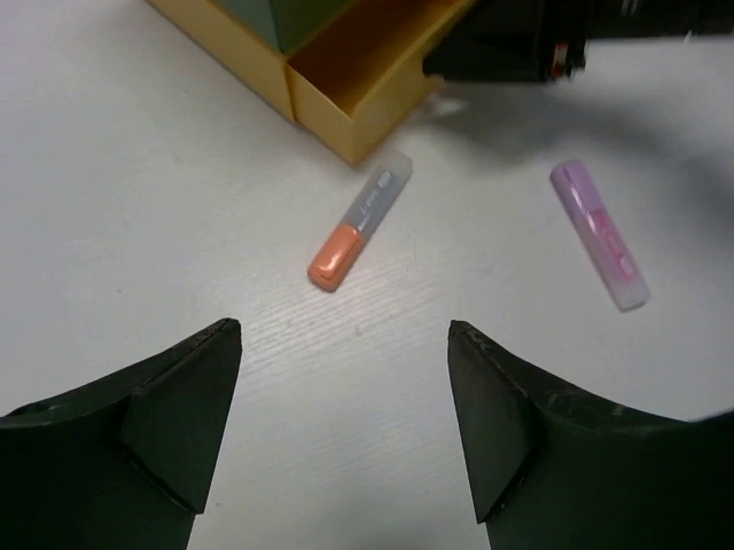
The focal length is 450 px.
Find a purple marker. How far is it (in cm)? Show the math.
Pixel: (599, 236)
Edges: (561, 164), (637, 306)
Apparent size = sqrt((637 - 561)^2 + (306 - 164)^2) = 161 px
True size: about 11.8 cm
Depth = focal length * true size / apparent size = 450 * 11.8 / 161 = 33.0 cm
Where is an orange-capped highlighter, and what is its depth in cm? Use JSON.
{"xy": [359, 224], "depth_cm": 32.2}
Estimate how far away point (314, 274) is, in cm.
31.3
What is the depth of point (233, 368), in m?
0.14
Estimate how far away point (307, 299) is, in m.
0.32
